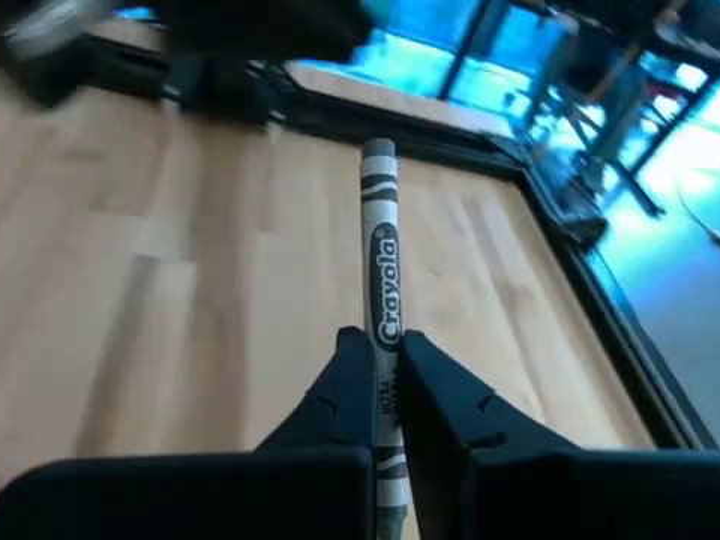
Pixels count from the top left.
Does the spot at pixel (410, 75) appear closer to the camera than the spot at pixel (669, 41) in this picture? (yes/no)
No
For the log: distance between the spot at pixel (569, 263) and the spot at pixel (410, 75) (centimeters)? No need to be exact. Write numbers in words.
Two hundred forty-nine centimetres
Estimate how far from the lens the spot at pixel (344, 425) is. Report lengths in centimeters. No need to be exact. Write numbers in words.
Six centimetres
Give me the difference in range between the spot at pixel (537, 81) and the spot at pixel (569, 263), the first being farther. Report lengths in centimeters. No need to be exact. Write numbers in words.
Two hundred twenty-seven centimetres
